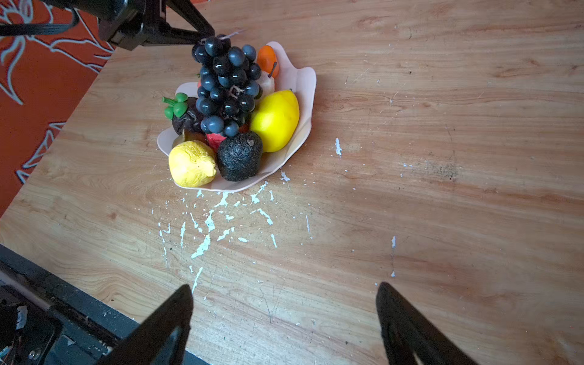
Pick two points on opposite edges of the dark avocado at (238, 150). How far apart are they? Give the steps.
Physical span ≈ 5.5 cm
Edge pixels: (236, 134), (244, 179)
Span in the image = √((244 − 236)² + (179 − 134)²) = 46 px
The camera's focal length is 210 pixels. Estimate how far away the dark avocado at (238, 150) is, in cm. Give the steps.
Distance from the camera = focal length × physical span ÷ span in the image = 210 × 5.5 ÷ 46 = 25.1 cm
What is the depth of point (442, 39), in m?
0.328
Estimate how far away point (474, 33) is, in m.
0.316
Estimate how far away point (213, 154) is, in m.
0.258
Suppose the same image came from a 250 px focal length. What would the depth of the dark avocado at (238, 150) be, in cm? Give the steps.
Distance from the camera = focal length × physical span ÷ span in the image = 250 × 5.5 ÷ 46 = 29.9 cm
